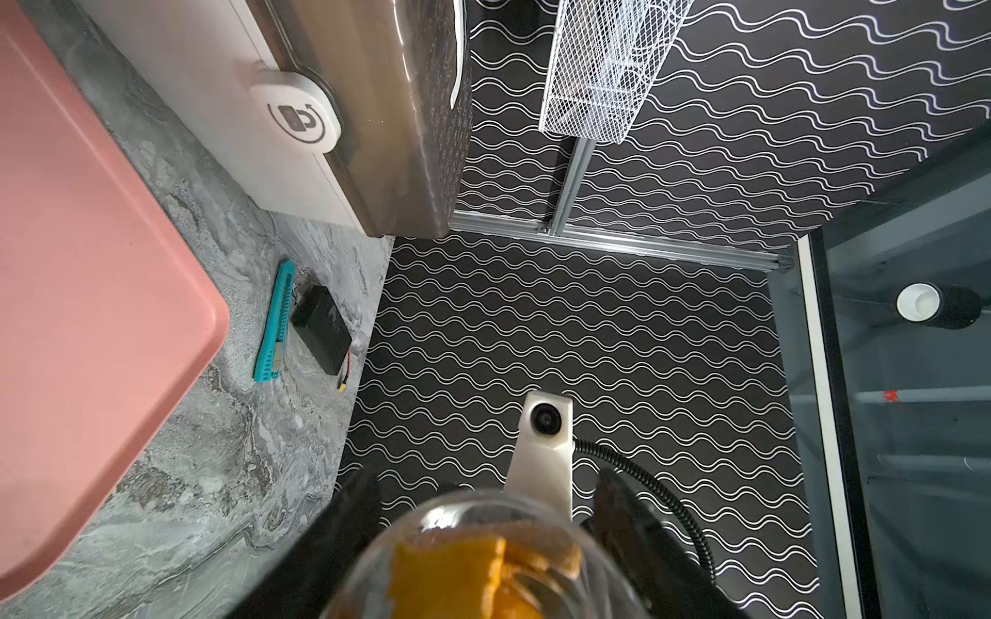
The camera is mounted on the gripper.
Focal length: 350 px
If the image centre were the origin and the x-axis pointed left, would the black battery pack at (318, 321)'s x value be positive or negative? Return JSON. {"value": "positive"}
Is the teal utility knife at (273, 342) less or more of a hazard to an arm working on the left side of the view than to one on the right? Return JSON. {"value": "more"}
